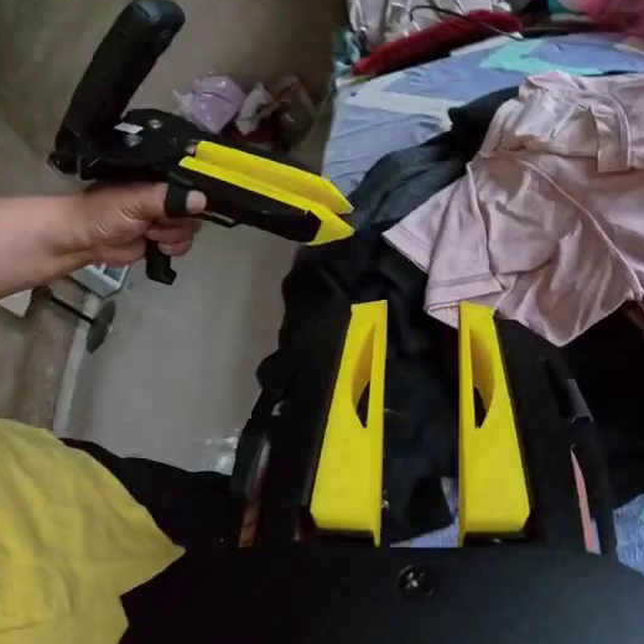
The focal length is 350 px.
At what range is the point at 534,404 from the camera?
7.0 cm

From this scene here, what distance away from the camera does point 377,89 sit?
749 millimetres

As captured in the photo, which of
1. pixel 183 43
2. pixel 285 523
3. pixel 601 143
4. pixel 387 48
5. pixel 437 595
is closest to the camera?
pixel 437 595

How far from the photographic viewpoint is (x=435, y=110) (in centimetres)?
56.3

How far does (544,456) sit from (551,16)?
1105 millimetres

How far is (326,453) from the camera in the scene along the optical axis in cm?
7.4

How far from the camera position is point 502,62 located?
0.543 metres

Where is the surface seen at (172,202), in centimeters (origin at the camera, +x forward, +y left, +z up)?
(18.0, 8.4, 6.3)

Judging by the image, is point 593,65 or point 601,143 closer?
point 601,143

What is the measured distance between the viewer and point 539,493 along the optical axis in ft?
0.178

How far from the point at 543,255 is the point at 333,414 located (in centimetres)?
26.6

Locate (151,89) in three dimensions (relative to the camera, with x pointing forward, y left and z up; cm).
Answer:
(243.2, 154.9, 187.2)

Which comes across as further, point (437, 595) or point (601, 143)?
point (601, 143)

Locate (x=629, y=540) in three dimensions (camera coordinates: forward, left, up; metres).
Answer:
(0.158, -0.216, -0.172)

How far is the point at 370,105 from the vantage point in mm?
710

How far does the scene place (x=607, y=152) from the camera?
20.4cm

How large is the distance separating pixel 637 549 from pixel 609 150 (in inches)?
13.08

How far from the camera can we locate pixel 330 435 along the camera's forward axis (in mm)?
77

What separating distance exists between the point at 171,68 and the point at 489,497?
132.44 inches

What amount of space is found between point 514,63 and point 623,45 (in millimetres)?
265

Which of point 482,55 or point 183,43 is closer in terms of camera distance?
point 482,55

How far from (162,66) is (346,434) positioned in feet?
10.989

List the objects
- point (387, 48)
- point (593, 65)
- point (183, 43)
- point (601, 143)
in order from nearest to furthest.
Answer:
point (601, 143) → point (593, 65) → point (387, 48) → point (183, 43)
